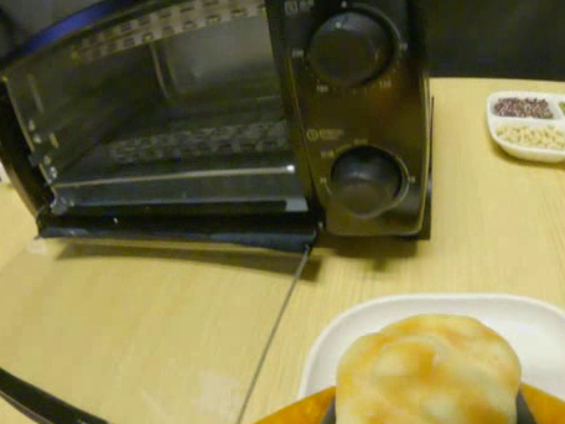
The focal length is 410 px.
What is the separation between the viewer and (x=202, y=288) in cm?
26.6

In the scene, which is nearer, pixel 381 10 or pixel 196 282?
pixel 381 10

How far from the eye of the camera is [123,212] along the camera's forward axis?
308 mm

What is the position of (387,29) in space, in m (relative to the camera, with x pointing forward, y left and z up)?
(0.160, -0.041, 0.096)

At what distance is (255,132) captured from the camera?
13.05 inches

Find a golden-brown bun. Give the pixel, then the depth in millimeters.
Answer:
(428,397), 103 millimeters

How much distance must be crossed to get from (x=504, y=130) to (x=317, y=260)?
232 millimetres

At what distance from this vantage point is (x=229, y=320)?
0.773ft

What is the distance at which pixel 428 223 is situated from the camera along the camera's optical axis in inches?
9.83

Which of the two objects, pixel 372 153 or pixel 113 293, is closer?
pixel 372 153

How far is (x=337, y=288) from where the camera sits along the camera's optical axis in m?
0.236

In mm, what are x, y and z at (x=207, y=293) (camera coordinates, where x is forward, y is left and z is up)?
(261, 53, -59)

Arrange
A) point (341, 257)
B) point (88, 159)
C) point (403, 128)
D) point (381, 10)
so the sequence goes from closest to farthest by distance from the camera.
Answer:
point (381, 10) < point (403, 128) < point (341, 257) < point (88, 159)

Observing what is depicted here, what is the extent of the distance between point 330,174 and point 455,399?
0.155 m

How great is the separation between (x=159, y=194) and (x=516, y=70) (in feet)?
1.811

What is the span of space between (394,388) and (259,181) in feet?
0.615

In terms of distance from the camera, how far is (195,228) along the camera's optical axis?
0.932 ft

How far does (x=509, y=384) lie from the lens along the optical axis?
0.344 feet

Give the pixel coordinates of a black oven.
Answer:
(221,104)
